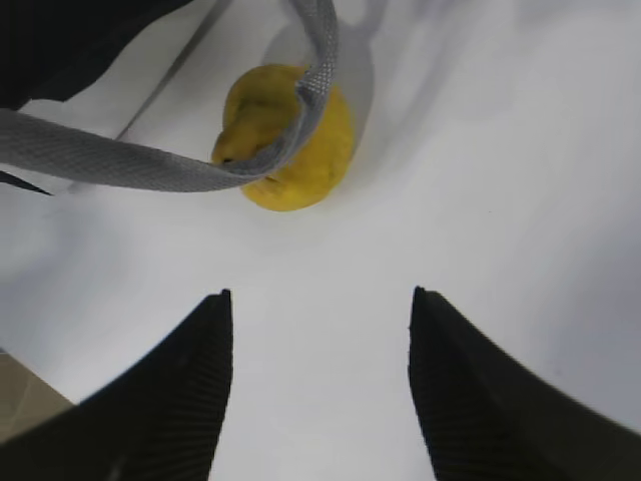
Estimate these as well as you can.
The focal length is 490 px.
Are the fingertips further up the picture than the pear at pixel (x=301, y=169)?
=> No.
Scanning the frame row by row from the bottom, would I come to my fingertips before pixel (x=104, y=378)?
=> No.
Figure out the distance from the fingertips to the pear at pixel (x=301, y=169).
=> About 0.129m from the pear at pixel (x=301, y=169).
